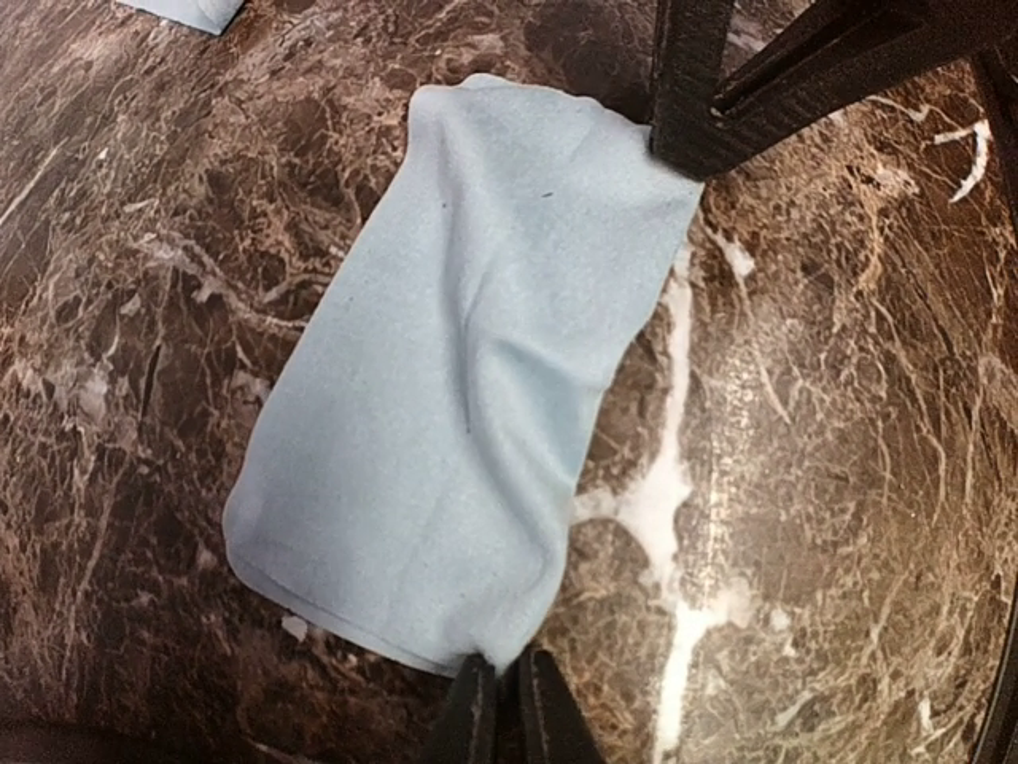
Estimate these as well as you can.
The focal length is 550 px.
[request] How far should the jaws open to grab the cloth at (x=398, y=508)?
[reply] Roughly 0.062 meters.
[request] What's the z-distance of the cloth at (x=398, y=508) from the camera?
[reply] Roughly 0.101 meters.
